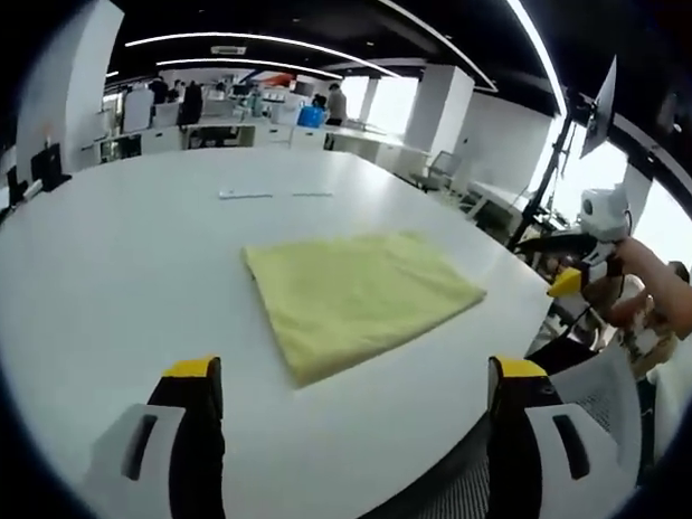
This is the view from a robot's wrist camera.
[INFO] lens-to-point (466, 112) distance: 150.2 inches
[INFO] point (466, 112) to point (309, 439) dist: 217.6 inches
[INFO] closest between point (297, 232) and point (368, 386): Point (368, 386)
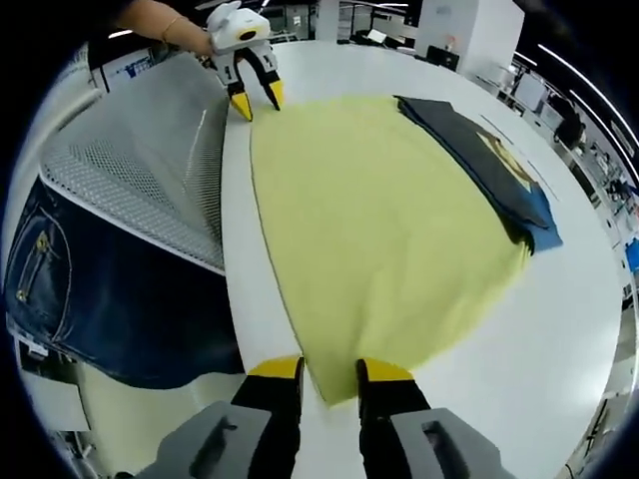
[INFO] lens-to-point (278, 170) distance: 7.4 inches
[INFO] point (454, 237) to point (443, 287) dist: 2.0 inches
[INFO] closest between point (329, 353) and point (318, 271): Point (329, 353)
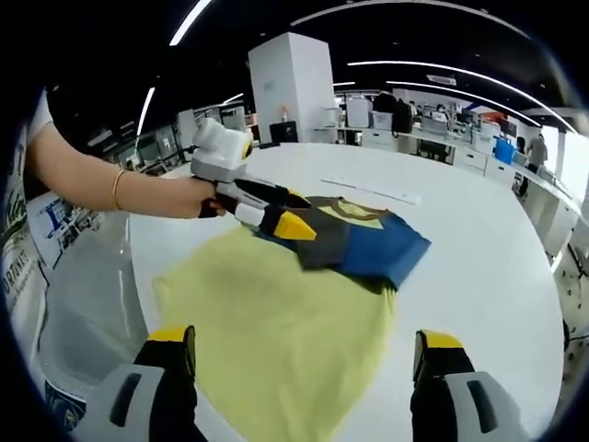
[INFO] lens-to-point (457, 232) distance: 12.2 inches
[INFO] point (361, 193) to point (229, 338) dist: 17.2 inches
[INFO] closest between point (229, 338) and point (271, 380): Point (271, 380)
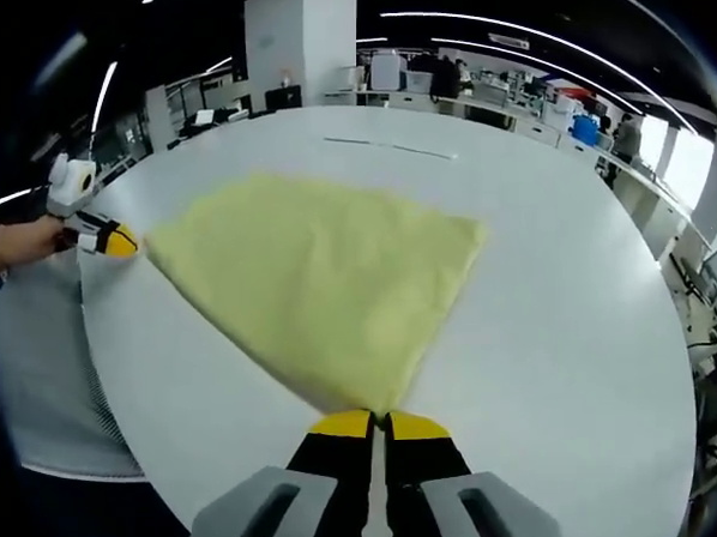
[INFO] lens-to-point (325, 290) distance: 7.5 inches
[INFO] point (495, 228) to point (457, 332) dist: 5.9 inches
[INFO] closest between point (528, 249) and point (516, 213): Point (528, 249)
